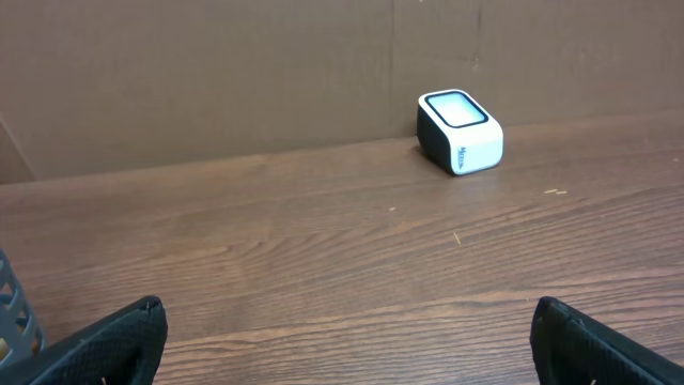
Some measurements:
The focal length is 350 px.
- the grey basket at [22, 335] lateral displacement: 21.7 centimetres to the left
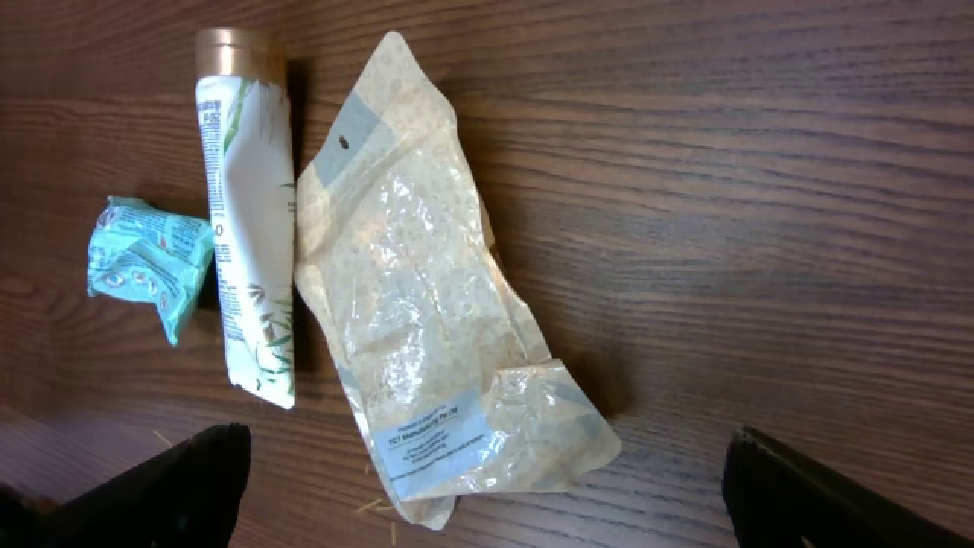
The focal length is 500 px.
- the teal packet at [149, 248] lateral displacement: 22.6 centimetres to the left
